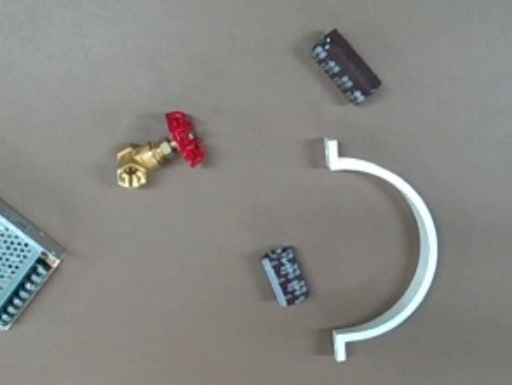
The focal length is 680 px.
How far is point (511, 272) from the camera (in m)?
0.610
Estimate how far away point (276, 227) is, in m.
0.608
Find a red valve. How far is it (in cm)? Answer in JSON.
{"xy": [181, 131], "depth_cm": 55.2}
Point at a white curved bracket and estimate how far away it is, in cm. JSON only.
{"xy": [406, 305], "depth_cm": 59.7}
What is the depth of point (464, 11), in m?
0.572
